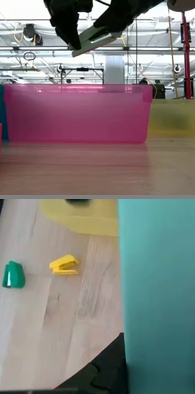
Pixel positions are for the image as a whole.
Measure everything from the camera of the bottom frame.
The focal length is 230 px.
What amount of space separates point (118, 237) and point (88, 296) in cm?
9.3

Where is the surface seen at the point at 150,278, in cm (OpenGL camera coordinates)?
(1.5, 0.5, -6.3)

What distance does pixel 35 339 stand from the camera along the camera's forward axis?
0.35 meters

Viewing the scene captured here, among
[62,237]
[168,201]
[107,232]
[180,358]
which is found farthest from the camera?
[62,237]

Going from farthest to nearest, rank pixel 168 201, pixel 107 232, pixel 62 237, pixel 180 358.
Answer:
pixel 62 237 > pixel 107 232 > pixel 180 358 > pixel 168 201

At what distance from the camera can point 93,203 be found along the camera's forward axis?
1.138ft

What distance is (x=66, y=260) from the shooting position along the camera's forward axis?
0.33 meters

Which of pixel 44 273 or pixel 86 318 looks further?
pixel 44 273

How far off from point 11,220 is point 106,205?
0.15 m

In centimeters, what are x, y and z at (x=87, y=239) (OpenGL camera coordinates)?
(-1.3, 8.2, -34.3)

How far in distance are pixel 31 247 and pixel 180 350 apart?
13.27 inches

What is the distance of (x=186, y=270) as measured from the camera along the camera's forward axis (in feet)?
0.20

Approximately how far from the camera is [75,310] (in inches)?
13.12

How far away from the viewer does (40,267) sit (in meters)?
0.36

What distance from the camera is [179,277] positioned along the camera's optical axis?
6.1 cm

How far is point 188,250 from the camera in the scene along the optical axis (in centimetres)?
5.7

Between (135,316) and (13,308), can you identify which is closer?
(135,316)

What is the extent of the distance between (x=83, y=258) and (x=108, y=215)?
7.2 centimetres

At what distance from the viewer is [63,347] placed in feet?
1.09

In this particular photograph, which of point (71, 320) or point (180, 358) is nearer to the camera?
point (180, 358)

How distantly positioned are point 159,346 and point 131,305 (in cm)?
1.8

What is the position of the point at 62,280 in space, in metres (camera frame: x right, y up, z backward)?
(-0.048, 0.022, -0.347)
